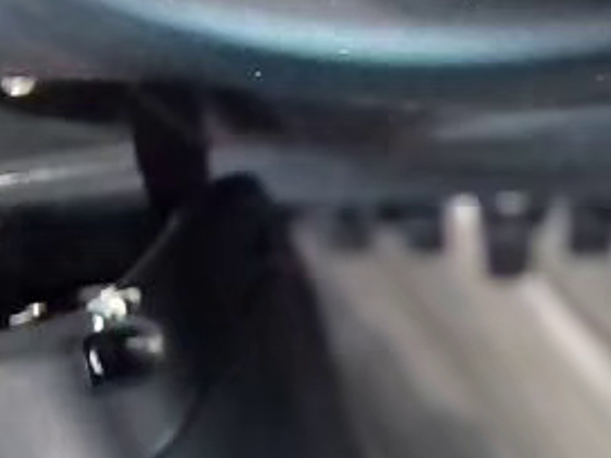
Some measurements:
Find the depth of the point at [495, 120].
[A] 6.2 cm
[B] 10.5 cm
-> [A] 6.2 cm
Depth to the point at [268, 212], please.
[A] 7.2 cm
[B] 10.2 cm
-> [A] 7.2 cm
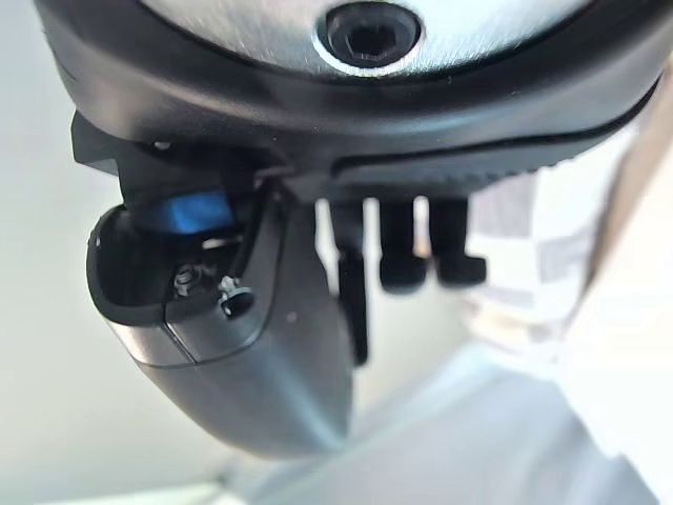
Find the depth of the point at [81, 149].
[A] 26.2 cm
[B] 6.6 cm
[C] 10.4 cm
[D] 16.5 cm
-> [B] 6.6 cm
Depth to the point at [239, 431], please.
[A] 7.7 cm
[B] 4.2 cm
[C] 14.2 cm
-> [A] 7.7 cm
